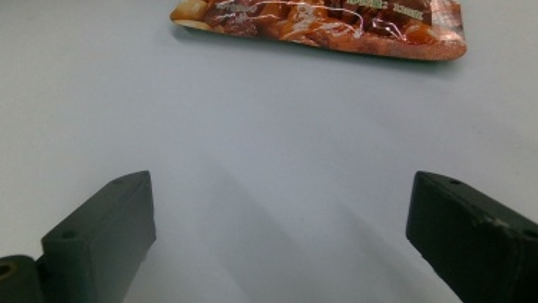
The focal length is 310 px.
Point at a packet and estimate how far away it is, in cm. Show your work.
Position in the image: (400, 26)
Endpoints: (185, 27), (461, 27)
Span in pixels = 461 − 185 = 276 px
Actual span ≈ 14.6 cm
Depth = focal length × actual span ÷ span in pixels = 310 × 14.6 ÷ 276 = 16.4 cm
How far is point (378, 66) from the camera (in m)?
0.16
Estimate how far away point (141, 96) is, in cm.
16.4
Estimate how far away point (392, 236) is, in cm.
11.8
